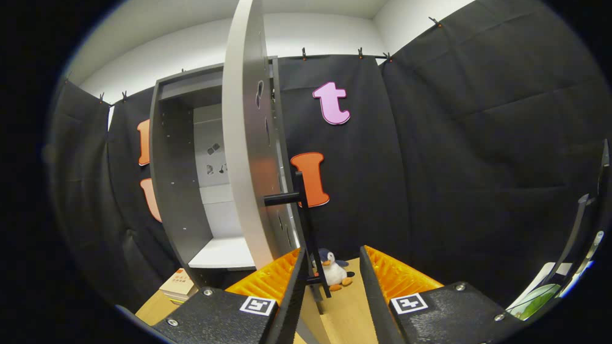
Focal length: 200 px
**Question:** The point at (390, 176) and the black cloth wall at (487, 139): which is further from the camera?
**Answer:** point at (390, 176)

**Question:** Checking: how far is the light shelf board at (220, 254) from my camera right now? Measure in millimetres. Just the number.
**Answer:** 560

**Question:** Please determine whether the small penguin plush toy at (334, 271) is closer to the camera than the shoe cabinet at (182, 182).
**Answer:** No.

